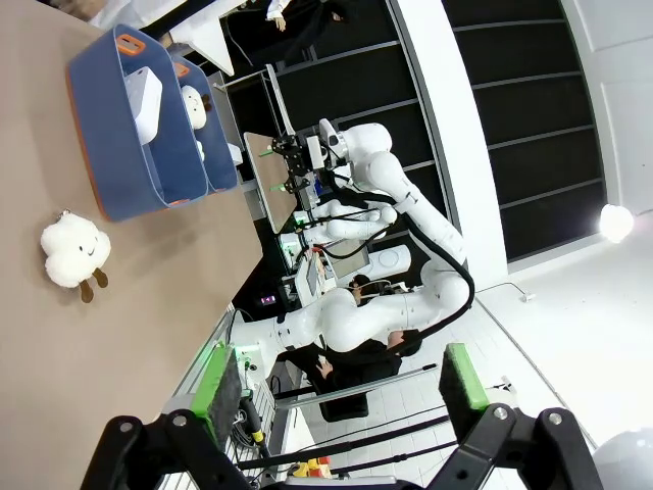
> For the surface at (587, 369) and the clock seen at (143, 101), whose distance to the camera is larger? Use a full sentence.
Of the surface at (587, 369) and the clock seen at (143, 101), the one sitting further away is the surface at (587, 369).
> Which sits closer to the camera, the surface at (479, 71) or the surface at (174, 102), in this frame? Use a full sentence.
In the depth comparison of the surface at (479, 71) and the surface at (174, 102), the closer one is the surface at (174, 102).
> distance camera the surface at (348, 38)
Use feet. A rough figure will do. Use a full sentence.
From where the picture was taken, the surface at (348, 38) is about 11 ft away.
> Estimate the distance from the camera to the surface at (456, 182). Use feet. A rough figure will do. Use a full sentence.
The surface at (456, 182) lies at roughly 11 ft from the camera.
